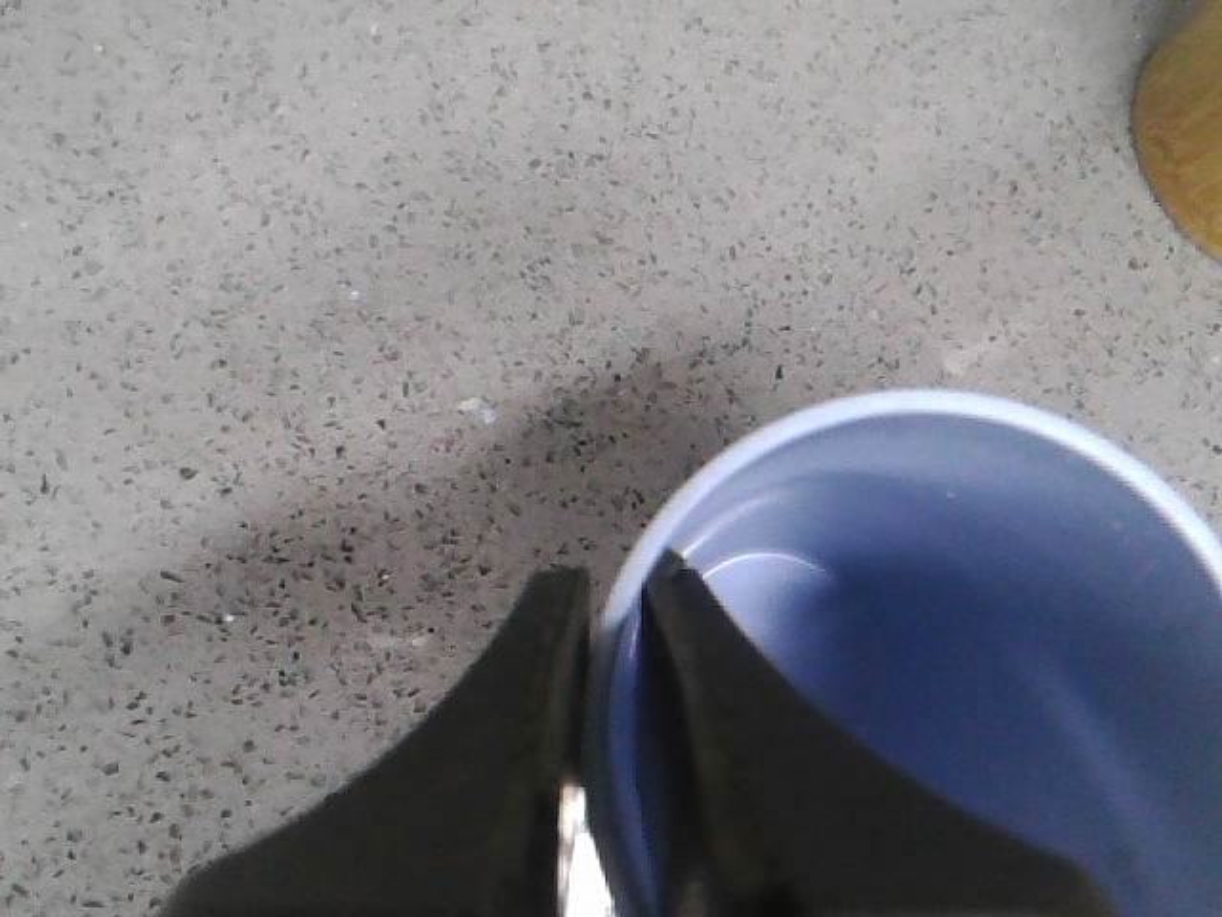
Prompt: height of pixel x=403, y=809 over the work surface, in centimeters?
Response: 13.7 cm.

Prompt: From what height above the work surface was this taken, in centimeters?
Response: 21.0 cm.

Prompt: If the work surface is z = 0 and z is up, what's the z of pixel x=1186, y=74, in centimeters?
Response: 2.1 cm.

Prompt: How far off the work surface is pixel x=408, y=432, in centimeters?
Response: 0.0 cm.

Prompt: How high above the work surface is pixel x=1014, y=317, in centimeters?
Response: 0.0 cm.

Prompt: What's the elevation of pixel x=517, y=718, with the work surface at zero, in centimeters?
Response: 12.5 cm.

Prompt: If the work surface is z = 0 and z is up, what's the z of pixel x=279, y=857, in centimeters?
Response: 14.2 cm.

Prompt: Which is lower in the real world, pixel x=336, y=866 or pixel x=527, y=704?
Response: Pixel x=527, y=704.

